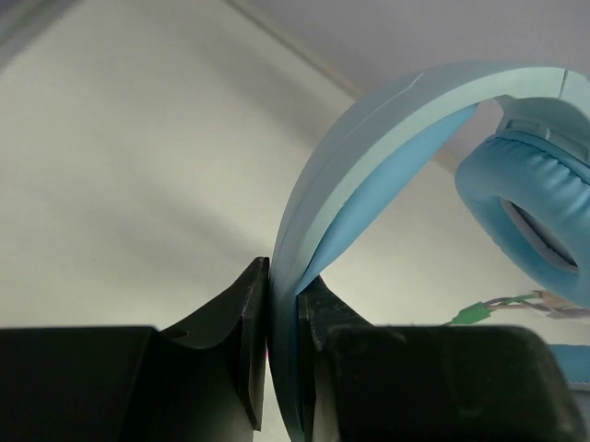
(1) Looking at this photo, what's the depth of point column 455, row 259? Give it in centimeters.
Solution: 49.6 cm
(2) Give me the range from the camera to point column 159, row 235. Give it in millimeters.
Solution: 341 mm
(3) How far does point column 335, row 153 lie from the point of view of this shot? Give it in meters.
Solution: 0.115 m
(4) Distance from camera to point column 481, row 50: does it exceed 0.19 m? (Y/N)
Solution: Y
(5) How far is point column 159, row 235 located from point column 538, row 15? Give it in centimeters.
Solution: 42.4 cm
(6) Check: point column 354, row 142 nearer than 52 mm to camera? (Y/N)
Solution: N
